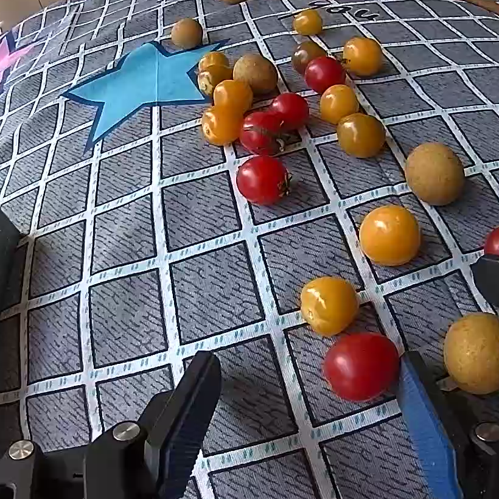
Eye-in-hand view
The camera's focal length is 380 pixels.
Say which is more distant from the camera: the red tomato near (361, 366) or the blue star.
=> blue star
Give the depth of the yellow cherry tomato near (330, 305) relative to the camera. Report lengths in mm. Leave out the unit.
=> 123
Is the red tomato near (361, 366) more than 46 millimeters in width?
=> No.
